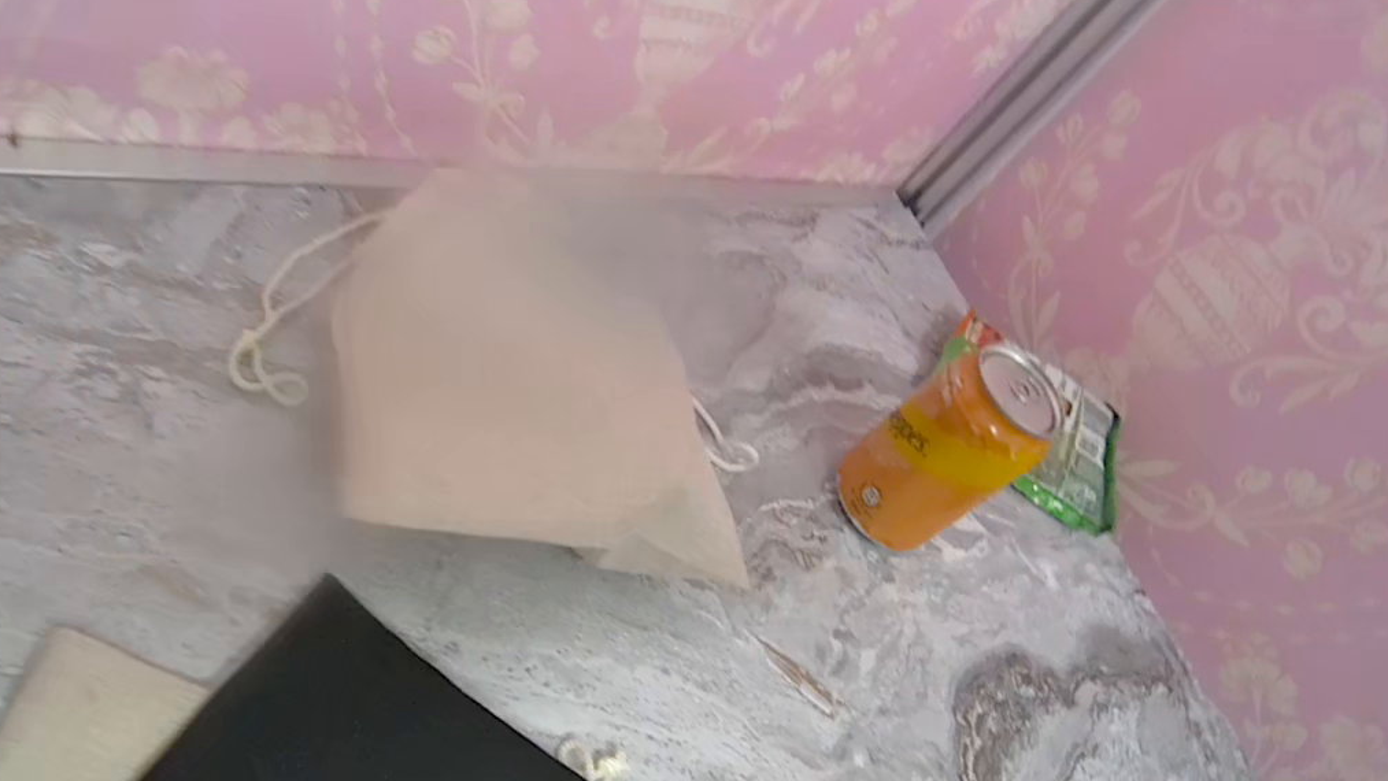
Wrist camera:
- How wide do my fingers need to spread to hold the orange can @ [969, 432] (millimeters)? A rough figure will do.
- 63mm.
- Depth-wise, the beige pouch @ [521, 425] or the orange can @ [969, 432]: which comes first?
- The beige pouch.
